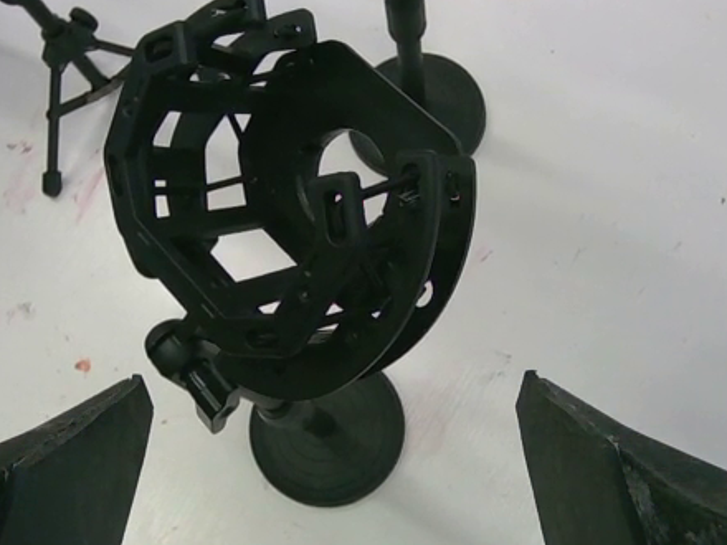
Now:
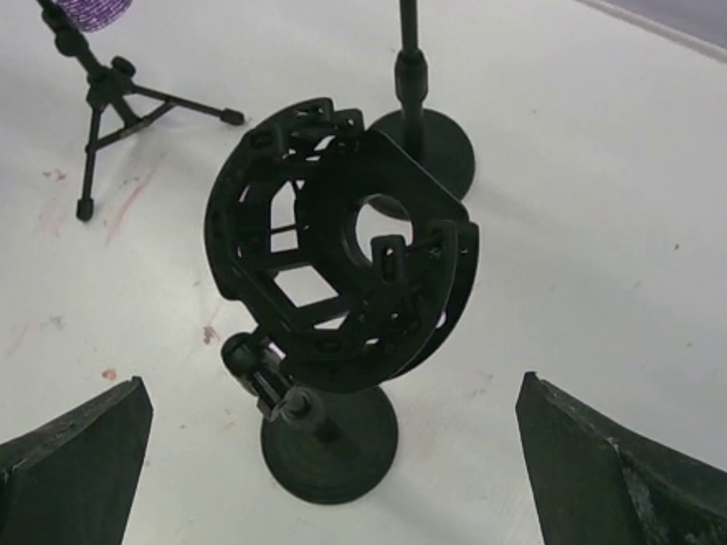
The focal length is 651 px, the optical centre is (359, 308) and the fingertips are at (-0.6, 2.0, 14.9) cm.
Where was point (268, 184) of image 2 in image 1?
[197, 120]
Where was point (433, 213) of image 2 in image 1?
[406, 143]
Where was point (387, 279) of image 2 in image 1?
[335, 239]
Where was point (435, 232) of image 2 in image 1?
[407, 168]
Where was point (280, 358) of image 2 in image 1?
[214, 353]
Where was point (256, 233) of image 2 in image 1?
[188, 189]
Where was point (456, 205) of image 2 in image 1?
[440, 133]
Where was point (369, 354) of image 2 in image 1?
[323, 346]
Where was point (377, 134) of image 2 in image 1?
[335, 47]
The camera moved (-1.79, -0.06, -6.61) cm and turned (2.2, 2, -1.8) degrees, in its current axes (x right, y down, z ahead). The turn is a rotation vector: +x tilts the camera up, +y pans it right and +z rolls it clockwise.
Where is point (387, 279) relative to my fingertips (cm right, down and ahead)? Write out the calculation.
Match in image 1: (335, 239)
Lens distortion: small
With the camera's turn undone = (335, 239) rotated by (-2.2, -2, 1.8) degrees = (314, 263)
Parallax in x = 314 - 387 = -73 px
Pixels from centre = 314 - 359 = -45 px
Depth = (focal length * move right - pixels from centre * move ahead) / parallax = (651 * (-1.79) - (-45) * (-6.61)) / (-73) = (-1165.29 - 297.45) / (-73) = -1462.74 / (-73) = 20.0 cm
Right of the camera = (x - centre x) * depth / focal length = (387 - 359) * 20.0 / 651 = 0.9 cm
Down from the camera = (y - centre y) * depth / focal length = (279 - 308) * 20.0 / 651 = -0.9 cm
From the fingertips = (right, down, depth) - fingertips = (0.9, -0.9, 20.0) - (-0.6, 2.0, 14.9) = (1.5, -2.9, 5.1) cm
Between the fingers? no
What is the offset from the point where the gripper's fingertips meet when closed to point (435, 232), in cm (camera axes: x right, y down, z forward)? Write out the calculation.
Match in image 1: (407, 168)
Lens distortion: small
With the camera's turn undone = (407, 168) rotated by (-2.2, -2, 1.8) degrees = (388, 195)
Parallax in x = 388 - 435 = -47 px
Pixels from centre = 388 - 359 = 29 px
Depth = (focal length * move right - pixels from centre * move ahead) / parallax = (651 * (-1.79) - 29 * (-6.61)) / (-47) = (-1165.29 - (-191.69)) / (-47) = -973.6 / (-47) = 20.7 cm
Right of the camera = (x - centre x) * depth / focal length = (435 - 359) * 20.7 / 651 = 2.4 cm
Down from the camera = (y - centre y) * depth / focal length = (232 - 308) * 20.7 / 651 = -2.4 cm
From the fingertips = (right, down, depth) - fingertips = (2.4, -2.4, 20.7) - (-0.6, 2.0, 14.9) = (3.0, -4.4, 5.8) cm
Between the fingers? no
